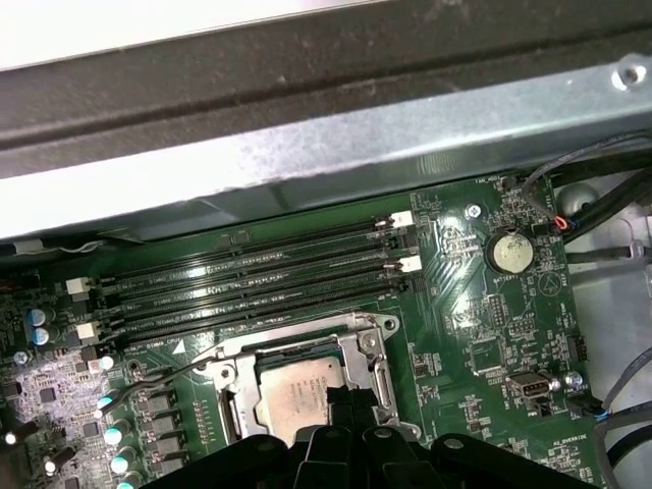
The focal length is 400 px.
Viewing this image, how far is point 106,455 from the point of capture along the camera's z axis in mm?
194

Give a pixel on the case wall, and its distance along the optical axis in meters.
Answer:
(306,153), 0.049 meters

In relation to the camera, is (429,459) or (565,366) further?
(565,366)

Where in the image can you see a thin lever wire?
[169, 373]

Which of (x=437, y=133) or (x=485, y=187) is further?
(x=485, y=187)

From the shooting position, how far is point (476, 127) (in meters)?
0.050

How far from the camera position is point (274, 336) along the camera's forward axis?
0.196 meters

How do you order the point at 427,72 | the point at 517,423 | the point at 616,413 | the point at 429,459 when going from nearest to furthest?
the point at 427,72 → the point at 429,459 → the point at 616,413 → the point at 517,423

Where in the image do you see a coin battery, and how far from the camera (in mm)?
(507, 252), 197 mm

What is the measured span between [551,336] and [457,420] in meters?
0.064

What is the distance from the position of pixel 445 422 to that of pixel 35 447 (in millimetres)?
201

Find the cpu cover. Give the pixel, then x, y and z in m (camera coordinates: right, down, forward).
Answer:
(372, 357), at (0.022, 0.052, 0.194)

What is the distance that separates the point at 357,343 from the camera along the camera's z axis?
0.193m

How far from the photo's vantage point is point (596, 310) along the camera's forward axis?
22.0 cm

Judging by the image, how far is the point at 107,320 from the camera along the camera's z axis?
0.181 metres

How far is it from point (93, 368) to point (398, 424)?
0.150 meters

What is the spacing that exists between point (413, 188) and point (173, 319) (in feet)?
0.437

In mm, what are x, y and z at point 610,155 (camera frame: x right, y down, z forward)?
(158, -52, 221)

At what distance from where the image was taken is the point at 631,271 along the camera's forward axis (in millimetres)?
221

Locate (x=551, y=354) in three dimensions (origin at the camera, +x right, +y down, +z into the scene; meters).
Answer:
(0.116, 0.053, 0.205)

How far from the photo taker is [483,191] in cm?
20.2
